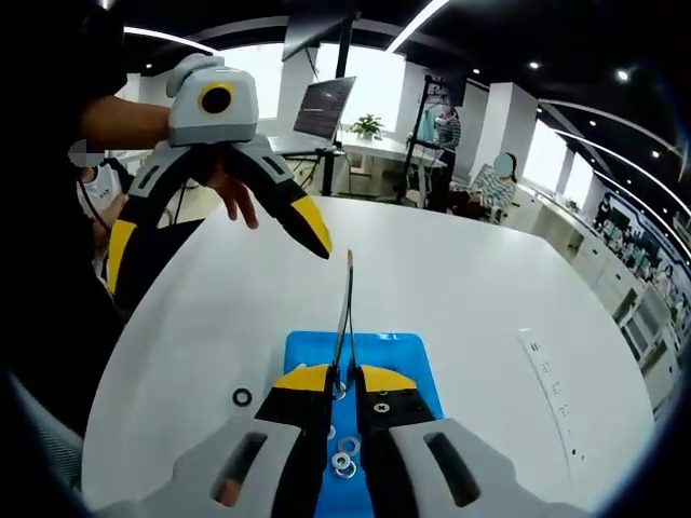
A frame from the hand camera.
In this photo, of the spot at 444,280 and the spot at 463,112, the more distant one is the spot at 463,112.
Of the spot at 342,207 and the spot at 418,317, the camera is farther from the spot at 342,207.
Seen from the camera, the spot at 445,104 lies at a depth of 4.1 feet.
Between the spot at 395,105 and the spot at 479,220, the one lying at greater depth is the spot at 395,105.
